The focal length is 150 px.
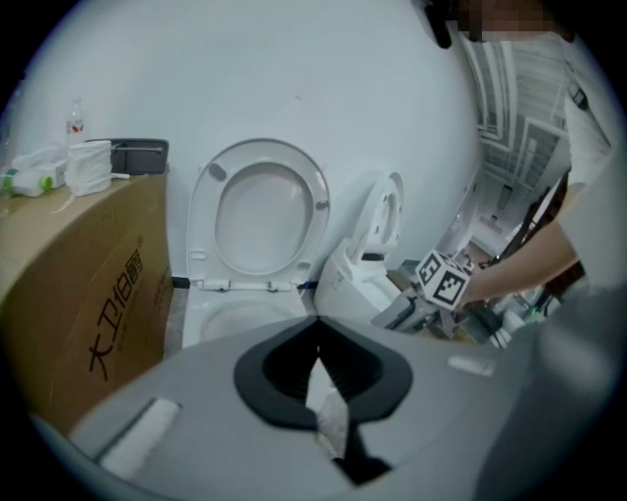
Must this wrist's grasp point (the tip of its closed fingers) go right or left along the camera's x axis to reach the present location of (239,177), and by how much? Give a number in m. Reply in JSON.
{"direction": "left", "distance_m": 0.173}

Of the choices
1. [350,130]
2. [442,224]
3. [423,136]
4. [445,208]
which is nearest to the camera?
[350,130]

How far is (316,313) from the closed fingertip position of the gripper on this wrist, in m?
0.991

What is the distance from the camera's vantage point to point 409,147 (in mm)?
794

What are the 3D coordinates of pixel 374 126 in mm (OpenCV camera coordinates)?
(323, -644, 629)

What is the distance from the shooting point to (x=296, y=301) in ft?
1.639

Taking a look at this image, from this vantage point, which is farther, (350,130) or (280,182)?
(350,130)

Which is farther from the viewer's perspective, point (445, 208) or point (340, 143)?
point (445, 208)

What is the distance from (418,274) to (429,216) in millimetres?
1707

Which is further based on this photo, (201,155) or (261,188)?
(201,155)

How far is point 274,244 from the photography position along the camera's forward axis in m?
0.414

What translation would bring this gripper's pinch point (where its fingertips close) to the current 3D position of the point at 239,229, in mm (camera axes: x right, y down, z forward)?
(-197, -96, 238)

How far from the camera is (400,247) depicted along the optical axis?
148.9cm

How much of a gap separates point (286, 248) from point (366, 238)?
449 mm

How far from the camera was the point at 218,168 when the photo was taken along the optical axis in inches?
9.98

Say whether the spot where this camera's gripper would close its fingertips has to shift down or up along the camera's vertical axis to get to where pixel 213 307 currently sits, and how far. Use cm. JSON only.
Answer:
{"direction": "down", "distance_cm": 11.7}

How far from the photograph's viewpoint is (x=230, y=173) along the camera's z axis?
0.882 feet

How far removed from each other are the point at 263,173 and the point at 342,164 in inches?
20.55

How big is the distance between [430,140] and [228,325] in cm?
169.5

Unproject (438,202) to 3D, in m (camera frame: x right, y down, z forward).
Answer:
(1.456, -0.523, 1.394)

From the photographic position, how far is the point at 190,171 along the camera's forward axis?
429 millimetres

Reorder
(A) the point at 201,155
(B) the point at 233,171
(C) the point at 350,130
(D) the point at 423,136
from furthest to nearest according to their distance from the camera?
(D) the point at 423,136 > (C) the point at 350,130 > (A) the point at 201,155 > (B) the point at 233,171

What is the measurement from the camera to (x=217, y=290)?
1.281 ft

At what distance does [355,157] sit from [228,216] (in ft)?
2.254

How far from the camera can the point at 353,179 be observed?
766mm

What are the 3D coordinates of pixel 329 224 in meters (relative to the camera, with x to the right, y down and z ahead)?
(0.091, -0.131, 0.872)

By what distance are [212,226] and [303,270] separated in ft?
0.995
